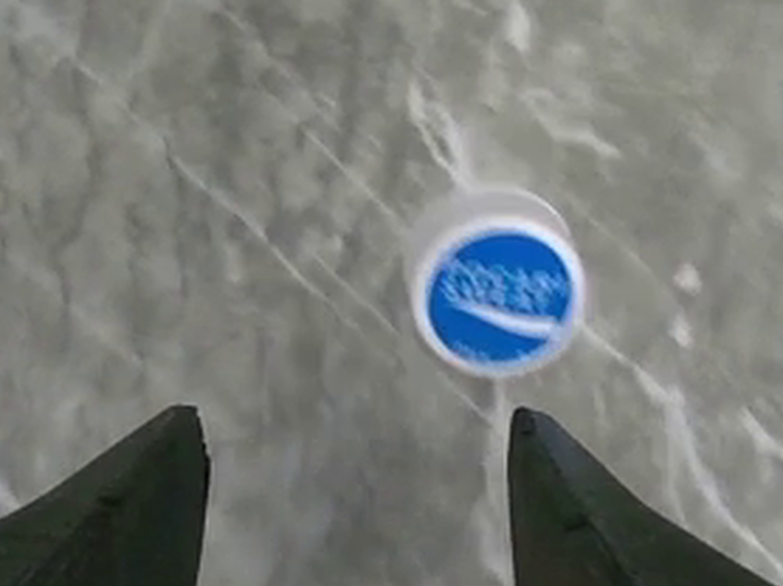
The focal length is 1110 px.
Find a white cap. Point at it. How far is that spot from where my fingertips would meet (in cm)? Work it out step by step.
Where the fingertips would meet: at (350, 435), depth ~ 14.9 cm
White cap: at (497, 288), depth ~ 18.4 cm
Forward = object depth - fingertip depth = 18.4 - 14.9 = 3.5 cm
Right of the fingertips ~ 2.3 cm
Down from the fingertips ~ -2.0 cm
Distance = sqrt(forward**2 + right**2 + down**2) = sqrt(3.5**2 + 2.3**2 + (-2.0)**2) = 4.6 cm
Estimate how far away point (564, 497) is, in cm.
10.7
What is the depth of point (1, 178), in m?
0.19
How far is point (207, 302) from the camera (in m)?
0.20
